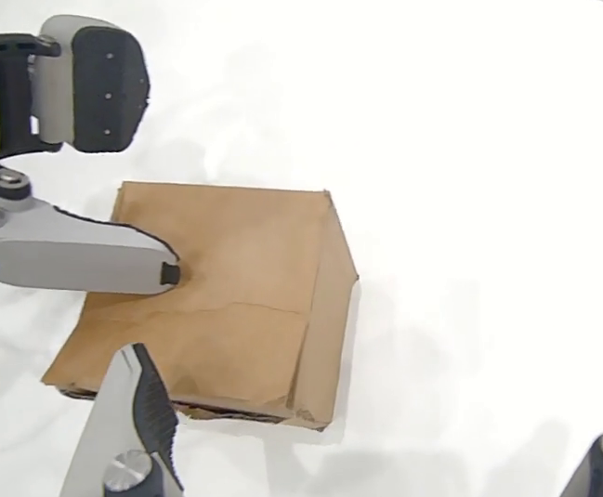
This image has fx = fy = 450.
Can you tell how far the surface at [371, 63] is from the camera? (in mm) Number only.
284
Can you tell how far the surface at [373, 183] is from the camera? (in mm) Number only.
253
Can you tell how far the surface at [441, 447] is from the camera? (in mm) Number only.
191
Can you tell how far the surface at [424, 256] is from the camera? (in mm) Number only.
230
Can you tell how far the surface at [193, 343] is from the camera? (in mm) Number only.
153
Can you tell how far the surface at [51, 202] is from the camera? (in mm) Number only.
299
